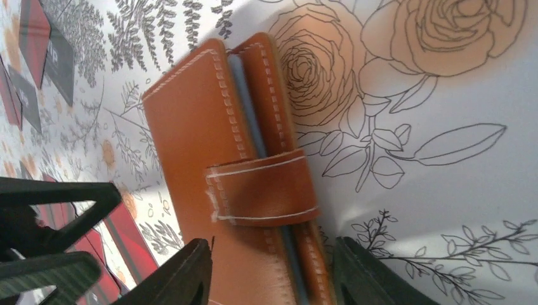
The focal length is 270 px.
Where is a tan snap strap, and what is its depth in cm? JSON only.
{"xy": [260, 192], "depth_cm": 8.8}
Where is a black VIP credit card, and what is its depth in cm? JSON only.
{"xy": [25, 89], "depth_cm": 29.3}
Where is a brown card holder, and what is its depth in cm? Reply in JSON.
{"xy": [242, 195], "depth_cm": 9.2}
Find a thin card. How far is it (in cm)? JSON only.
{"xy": [34, 32], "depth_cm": 23.4}
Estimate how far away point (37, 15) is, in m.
0.223
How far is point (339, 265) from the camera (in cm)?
9.0
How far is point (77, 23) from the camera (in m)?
0.183
